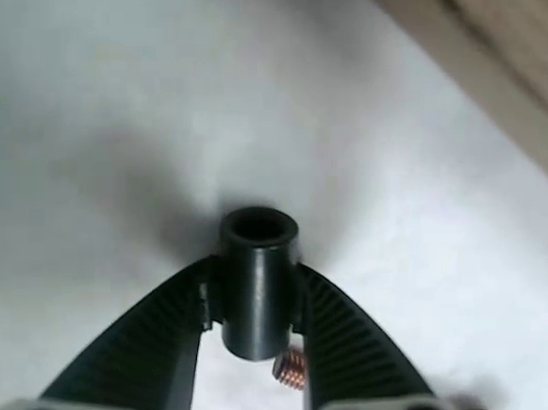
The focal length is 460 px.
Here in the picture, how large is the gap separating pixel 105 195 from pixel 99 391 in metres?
0.044

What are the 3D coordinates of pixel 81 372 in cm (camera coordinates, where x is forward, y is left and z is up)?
(8.8, 3.7, -3.2)

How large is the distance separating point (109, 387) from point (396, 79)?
79 mm

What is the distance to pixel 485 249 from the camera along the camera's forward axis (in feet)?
0.364

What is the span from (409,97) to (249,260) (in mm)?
48

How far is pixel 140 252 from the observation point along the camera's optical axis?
0.375ft

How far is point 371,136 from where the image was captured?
9.7 centimetres

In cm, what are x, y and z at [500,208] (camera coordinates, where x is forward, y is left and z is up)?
(10.6, -5.1, -0.1)

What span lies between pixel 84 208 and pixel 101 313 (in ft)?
0.108

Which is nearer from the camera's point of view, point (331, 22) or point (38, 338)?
point (331, 22)

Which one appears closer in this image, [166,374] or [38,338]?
[166,374]

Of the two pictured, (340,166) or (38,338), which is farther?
(38,338)

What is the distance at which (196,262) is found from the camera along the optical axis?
11.4 cm

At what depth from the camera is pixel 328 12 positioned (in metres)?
0.085

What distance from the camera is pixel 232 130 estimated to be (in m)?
0.097

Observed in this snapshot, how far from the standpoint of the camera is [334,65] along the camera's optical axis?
0.294 feet

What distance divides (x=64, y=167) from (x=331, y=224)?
0.062 metres

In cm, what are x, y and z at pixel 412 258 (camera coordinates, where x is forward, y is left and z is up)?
(11.3, -3.3, -1.3)

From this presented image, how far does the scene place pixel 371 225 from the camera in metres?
0.109

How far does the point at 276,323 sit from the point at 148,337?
3.1 centimetres

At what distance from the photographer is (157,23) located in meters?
0.088
